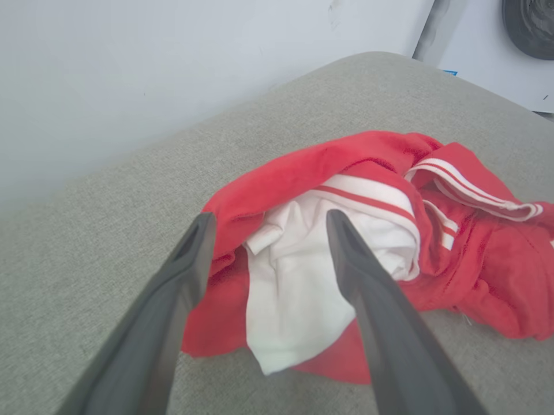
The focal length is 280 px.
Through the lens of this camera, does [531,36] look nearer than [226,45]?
No

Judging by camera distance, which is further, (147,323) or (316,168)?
(316,168)

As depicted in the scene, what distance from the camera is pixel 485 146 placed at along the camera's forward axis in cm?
31.5

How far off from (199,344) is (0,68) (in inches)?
14.66

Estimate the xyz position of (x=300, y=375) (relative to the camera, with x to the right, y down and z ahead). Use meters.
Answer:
(0.013, 0.098, 0.165)

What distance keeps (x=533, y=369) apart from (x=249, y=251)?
20.2 centimetres

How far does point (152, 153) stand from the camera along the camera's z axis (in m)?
0.299

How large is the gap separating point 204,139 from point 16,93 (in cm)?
23.0

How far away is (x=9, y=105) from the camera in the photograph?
12.49 inches

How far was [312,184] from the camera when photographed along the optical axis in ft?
0.487

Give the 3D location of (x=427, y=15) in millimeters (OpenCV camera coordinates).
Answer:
(461, -593, 816)

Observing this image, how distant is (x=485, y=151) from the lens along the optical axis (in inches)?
12.09

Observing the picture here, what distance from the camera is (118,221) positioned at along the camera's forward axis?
0.231 metres

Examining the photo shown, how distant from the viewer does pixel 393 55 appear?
488 mm

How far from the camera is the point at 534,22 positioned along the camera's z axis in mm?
797

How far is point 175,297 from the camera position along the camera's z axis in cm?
7.2

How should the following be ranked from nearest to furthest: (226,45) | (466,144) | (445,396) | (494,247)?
(445,396) < (494,247) < (466,144) < (226,45)

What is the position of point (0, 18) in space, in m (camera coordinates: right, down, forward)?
(-0.282, -0.193, 0.267)

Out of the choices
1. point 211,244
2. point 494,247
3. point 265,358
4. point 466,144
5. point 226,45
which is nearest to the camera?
point 211,244

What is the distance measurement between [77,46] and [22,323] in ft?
1.035

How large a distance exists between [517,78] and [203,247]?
1365 mm

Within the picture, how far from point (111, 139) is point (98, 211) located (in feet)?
0.780

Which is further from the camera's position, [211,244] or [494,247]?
[494,247]
